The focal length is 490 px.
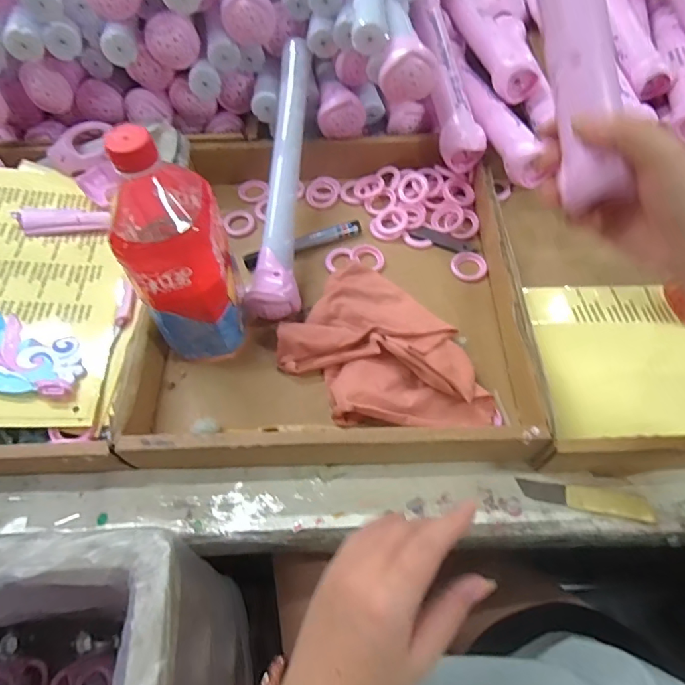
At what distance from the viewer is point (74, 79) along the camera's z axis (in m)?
0.56

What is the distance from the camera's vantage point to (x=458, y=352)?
1.493ft

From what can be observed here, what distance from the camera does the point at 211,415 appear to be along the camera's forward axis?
45.1cm

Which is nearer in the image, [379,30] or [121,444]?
[121,444]

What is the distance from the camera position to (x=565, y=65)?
29.8 centimetres

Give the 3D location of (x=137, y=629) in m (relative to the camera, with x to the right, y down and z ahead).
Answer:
(-0.143, 0.200, 0.343)

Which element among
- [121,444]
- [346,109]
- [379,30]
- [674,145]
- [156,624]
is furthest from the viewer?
[346,109]

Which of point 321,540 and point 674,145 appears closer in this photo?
point 674,145

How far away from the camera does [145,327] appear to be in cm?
44.6

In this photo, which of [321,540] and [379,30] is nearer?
[321,540]

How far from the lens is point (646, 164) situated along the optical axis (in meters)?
0.28

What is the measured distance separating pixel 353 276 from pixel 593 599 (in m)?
0.94

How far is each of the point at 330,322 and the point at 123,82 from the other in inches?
16.06

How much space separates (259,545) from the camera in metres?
0.40

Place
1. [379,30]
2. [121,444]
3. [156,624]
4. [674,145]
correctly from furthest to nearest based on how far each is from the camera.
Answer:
[379,30]
[121,444]
[156,624]
[674,145]

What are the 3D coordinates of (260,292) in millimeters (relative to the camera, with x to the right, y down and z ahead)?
(-77, -47, 464)

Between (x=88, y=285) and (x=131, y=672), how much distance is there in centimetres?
34.5

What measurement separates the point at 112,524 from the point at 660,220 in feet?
1.50

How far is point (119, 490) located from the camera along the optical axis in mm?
425

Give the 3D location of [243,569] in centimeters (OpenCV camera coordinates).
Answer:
(-13.8, 31.8, 69.0)

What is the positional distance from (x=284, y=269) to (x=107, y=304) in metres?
0.18

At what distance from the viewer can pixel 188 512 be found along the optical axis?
414mm

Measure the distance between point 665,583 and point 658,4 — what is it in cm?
98.2
